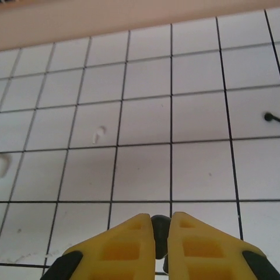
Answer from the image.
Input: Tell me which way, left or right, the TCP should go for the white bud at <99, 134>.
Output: To reach the white bud at <99, 134>, the hand has to go left.
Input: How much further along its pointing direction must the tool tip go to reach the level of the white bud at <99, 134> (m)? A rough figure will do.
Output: Ignoring sideways offset, the white bud at <99, 134> is ahead of the fingertips along the tool axis by 0.33 m.
